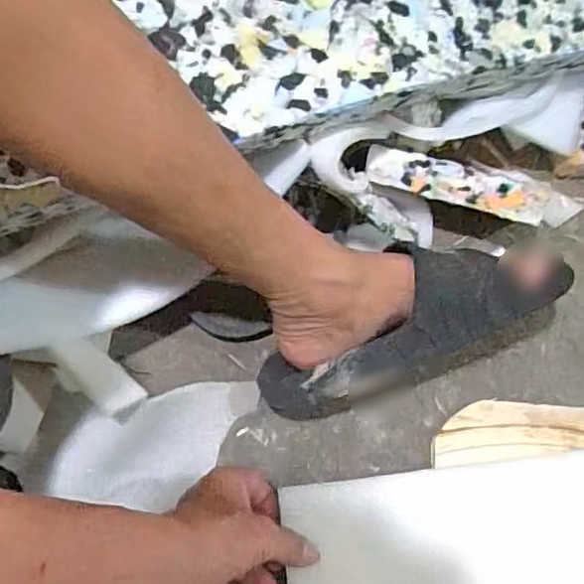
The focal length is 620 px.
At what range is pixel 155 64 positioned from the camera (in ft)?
1.058

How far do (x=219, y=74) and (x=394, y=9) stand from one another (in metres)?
0.154

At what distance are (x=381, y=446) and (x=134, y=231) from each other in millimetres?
292

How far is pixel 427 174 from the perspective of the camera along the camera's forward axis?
0.555 meters

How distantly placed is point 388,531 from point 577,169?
1.354ft

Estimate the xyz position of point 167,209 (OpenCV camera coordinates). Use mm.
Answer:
(-74, -49, 367)

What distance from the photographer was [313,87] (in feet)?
1.489

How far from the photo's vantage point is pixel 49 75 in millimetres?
284

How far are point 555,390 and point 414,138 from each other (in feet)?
0.853

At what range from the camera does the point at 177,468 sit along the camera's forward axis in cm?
52.7

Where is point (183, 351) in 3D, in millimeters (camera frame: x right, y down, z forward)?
(-100, 54, 570)

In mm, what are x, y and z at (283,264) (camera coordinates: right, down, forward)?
(-6, -19, 433)

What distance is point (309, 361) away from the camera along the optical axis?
1.695ft

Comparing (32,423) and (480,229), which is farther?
(480,229)

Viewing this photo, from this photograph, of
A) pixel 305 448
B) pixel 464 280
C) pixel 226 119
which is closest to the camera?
pixel 226 119

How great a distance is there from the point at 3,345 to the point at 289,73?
0.288 metres

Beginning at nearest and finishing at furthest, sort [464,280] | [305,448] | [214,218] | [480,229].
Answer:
[214,218] < [464,280] < [305,448] < [480,229]

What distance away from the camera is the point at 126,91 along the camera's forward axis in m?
0.313

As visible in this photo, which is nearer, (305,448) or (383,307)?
(383,307)

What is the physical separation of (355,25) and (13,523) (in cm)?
40.1

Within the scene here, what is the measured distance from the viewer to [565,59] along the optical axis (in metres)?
0.557

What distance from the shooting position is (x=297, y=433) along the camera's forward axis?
0.542m

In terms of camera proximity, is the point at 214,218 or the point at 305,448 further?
the point at 305,448
